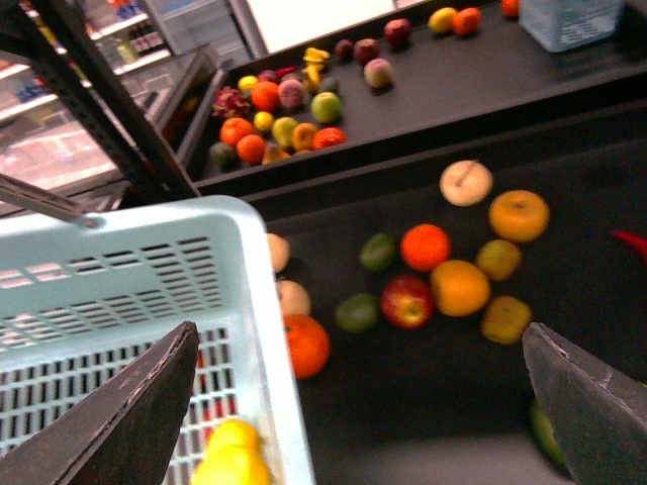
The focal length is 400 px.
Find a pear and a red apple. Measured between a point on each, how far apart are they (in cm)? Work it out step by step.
Pear: pixel (275, 154), depth ≈ 103.4 cm
Red apple: pixel (405, 302), depth ≈ 60.8 cm
Difference in the image plane ≈ 40.7 cm
Depth difference = 103.4 - 60.8 = 42.6 cm
Straight-line distance = √(difference in the image plane² + depth difference²) = √(40.7² + 42.6²) = 58.9 cm
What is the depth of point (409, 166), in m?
0.838
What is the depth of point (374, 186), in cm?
87.3
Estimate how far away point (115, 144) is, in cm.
80.0
